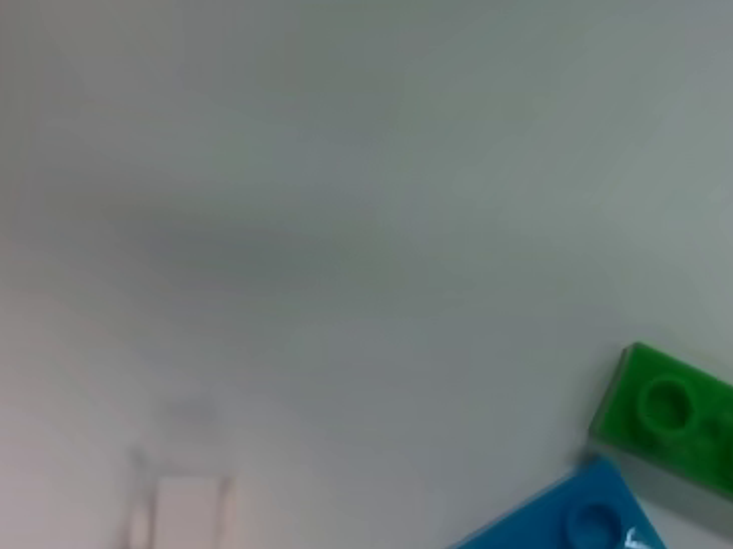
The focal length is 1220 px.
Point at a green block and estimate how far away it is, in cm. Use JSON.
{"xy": [665, 413], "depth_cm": 18.7}
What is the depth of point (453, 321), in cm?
19.9
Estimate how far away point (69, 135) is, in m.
0.21
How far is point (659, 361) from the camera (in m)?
0.19
